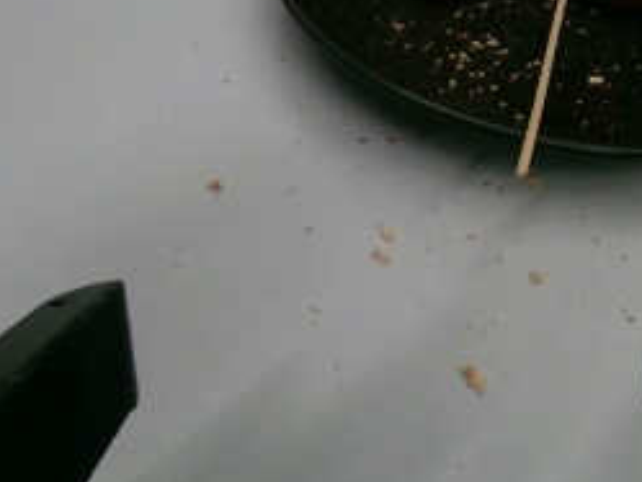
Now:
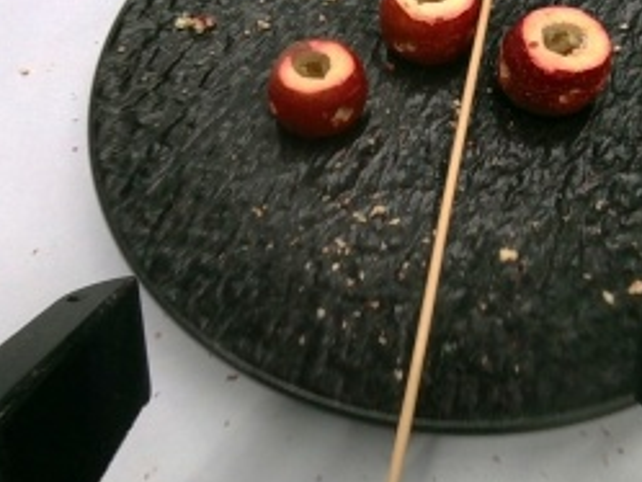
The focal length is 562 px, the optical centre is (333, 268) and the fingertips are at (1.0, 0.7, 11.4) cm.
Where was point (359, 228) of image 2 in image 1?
[476, 50]
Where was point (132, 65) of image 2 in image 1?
out of view
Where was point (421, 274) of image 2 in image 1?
[527, 81]
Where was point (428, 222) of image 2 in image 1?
[530, 55]
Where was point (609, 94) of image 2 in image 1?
out of view
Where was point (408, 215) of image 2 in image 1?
[515, 49]
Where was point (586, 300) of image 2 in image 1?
out of view
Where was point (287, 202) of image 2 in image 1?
[419, 26]
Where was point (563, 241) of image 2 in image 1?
[638, 77]
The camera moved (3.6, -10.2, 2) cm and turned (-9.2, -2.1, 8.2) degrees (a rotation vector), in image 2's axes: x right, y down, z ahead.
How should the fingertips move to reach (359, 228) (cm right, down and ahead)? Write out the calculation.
Match in image 1: (476, 50)
Lens distortion: small
Without the rotation = (476, 50) rotated by (9.2, 2.1, -8.2) degrees = (469, -87)
Disparity in y = -87 - 228 = -315 px
Pixels from centre = -87 - 268 = -355 px
Depth = (focal length * move down - pixels from centre * move ahead) / disparity = (562 * (-10.2) - (-355) * 2) / (-315) = (-5732.4 - (-710)) / (-315) = -5022.4 / (-315) = 15.9 cm
Right of the camera = (x - centre x) * depth / focal length = (359 - 333) * 15.9 / 562 = 0.7 cm
Down from the camera = (y - centre y) * depth / focal length = (228 - 268) * 15.9 / 562 = -1.1 cm
Offset = (right, down, depth) - fingertips = (0.7, -1.1, 15.9) - (1.0, 0.7, 11.4) = (-0.3, -1.8, 4.5) cm
Is that point where the fingertips would close? no
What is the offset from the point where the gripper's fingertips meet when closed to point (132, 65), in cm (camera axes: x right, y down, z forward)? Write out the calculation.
Match in image 1: out of view, so can't triangulate
Depth: about 17.3 cm
Right of the camera = (x - centre x) * depth / focal length = (132 - 333) * 17.3 / 562 = -6.2 cm
Down from the camera = (y - centre y) * depth / focal length = (65 - 268) * 17.3 / 562 = -6.2 cm
Offset = (right, down, depth) - fingertips = (-6.2, -6.2, 17.3) - (1.0, 0.7, 11.4) = (-7.2, -6.9, 5.9) cm
Is that point where the fingertips would close? no
